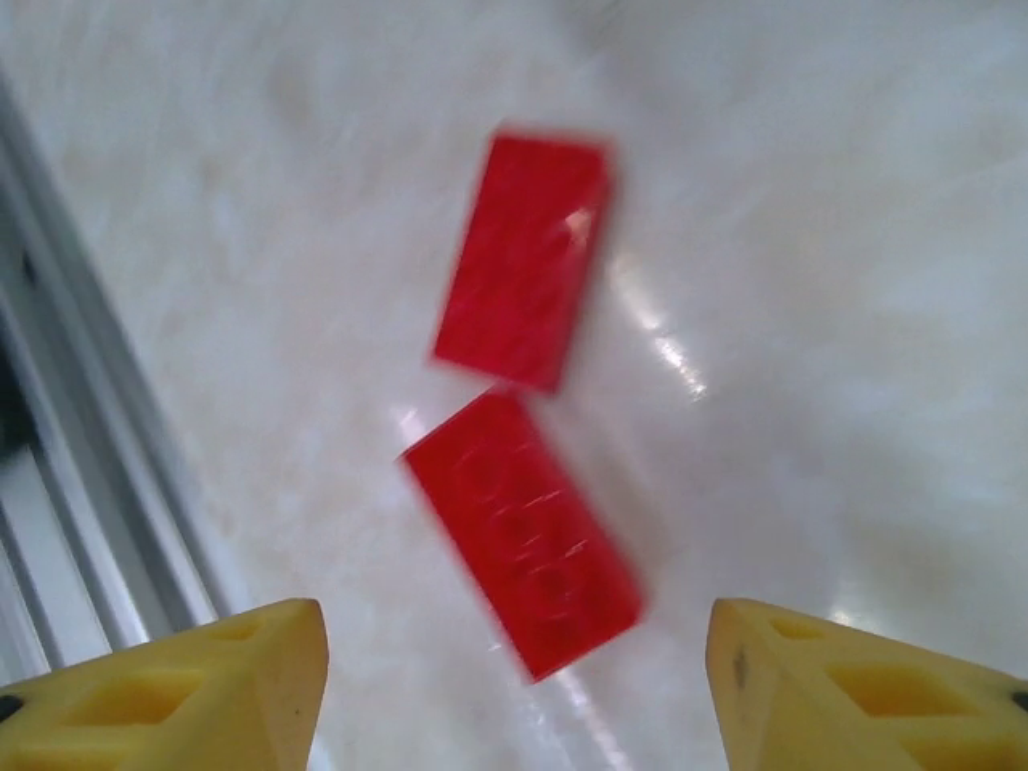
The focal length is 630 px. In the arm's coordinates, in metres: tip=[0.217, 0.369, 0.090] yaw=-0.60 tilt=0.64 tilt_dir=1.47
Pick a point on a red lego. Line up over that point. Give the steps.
Red lego: at (554, 579)
Where the gripper would land: (598, 567)
Gap right in the image ≈ -0.011 m
Gap up in the image ≈ -0.002 m
Image right, in the arm's axes = (cos(yaw), sin(yaw)) = (cos(-0.60), sin(-0.60)) = (0.825, -0.565)
Image up, in the arm's axes = (-sin(yaw), cos(yaw)) = (0.565, 0.825)
Move = gap right * image right + gap up * image up = -0.011 * (0.825, -0.565) + (-0.002) * (0.565, 0.825) = (-0.010, 0.005) m
Target = tip + move = (0.217, 0.369) + (-0.010, 0.005) = (0.207, 0.374) m
Distance to move = sqrt((-0.010)^2 + 0.005^2) = 0.011 m
Lined up before moving (within 0.02 m)? 0.011 < 0.02, so yes
